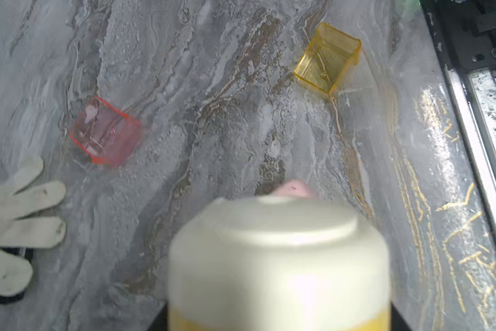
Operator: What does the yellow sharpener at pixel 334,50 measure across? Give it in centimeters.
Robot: About 5.0cm.
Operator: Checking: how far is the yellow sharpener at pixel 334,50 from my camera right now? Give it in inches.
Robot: About 13.1in.
